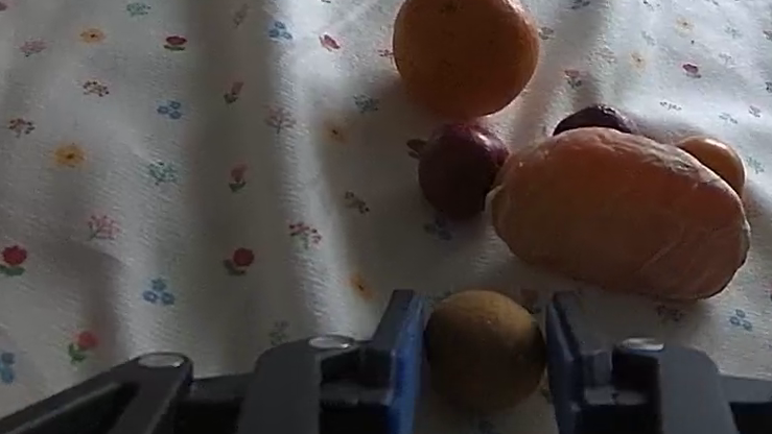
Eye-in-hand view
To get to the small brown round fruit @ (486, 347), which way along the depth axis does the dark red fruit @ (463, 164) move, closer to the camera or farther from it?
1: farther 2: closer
2
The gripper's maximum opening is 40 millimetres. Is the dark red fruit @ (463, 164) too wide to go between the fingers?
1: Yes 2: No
2
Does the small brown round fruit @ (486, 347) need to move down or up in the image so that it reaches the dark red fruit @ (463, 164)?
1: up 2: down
1
